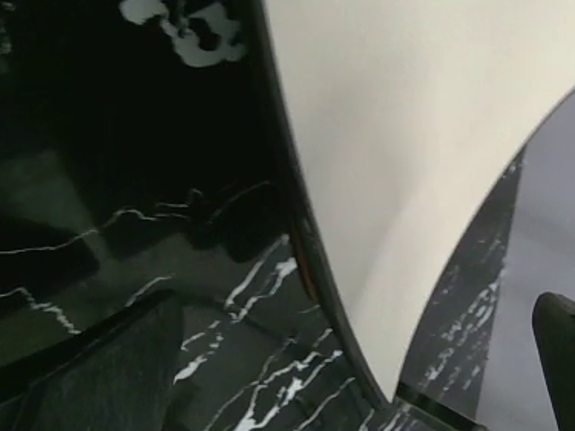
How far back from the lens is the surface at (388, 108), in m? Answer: 0.148 m from the camera.
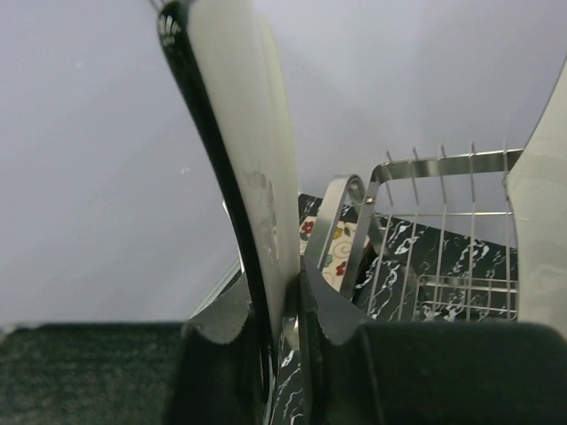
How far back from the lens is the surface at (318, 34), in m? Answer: 0.555 m from the camera.
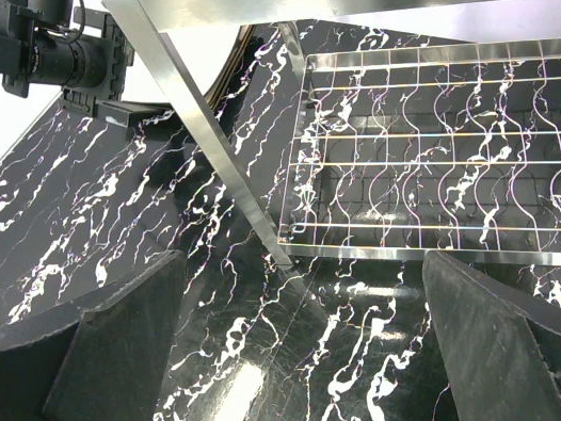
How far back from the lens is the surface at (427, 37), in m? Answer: 0.631 m from the camera.
